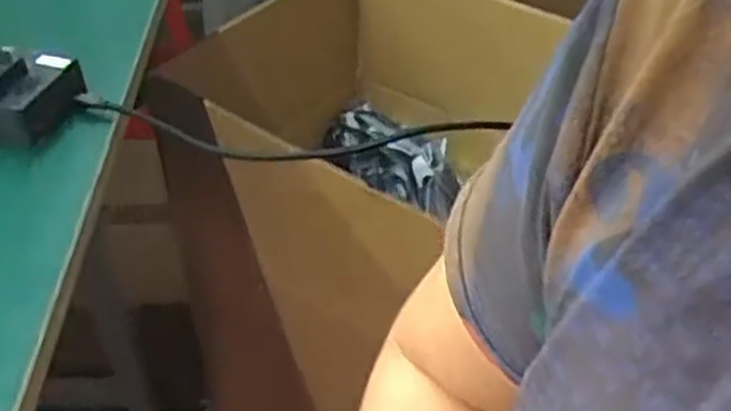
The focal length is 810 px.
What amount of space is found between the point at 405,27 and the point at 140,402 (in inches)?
27.13

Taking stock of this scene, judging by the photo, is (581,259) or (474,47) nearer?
(581,259)

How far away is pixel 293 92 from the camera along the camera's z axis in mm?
1145

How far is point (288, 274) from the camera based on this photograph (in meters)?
0.793

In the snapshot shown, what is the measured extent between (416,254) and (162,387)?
2.290 ft

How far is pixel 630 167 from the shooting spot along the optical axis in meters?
0.220

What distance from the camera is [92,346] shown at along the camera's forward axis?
3.680 ft

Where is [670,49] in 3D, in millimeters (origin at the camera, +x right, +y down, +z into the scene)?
(76, -39, 208)

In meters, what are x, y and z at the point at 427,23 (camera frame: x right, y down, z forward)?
(0.091, -0.268, 1.189)

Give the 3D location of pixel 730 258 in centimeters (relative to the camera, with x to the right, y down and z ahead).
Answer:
(8.1, 1.2, 18.6)

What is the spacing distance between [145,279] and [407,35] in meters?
0.511

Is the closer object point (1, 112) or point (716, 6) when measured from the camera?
point (716, 6)

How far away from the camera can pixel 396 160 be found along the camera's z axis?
113.7 centimetres

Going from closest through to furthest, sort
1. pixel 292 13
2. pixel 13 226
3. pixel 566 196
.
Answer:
pixel 566 196 → pixel 13 226 → pixel 292 13

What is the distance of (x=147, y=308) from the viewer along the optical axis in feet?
3.620

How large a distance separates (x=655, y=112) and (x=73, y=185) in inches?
17.75

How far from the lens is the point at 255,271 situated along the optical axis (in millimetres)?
948

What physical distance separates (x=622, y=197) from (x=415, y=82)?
106.4cm

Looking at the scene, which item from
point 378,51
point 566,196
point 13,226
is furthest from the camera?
point 378,51

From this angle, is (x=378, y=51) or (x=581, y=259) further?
(x=378, y=51)

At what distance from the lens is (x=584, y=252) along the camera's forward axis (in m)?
0.227

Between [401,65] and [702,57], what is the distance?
1.040 m

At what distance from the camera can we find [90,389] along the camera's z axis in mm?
1190
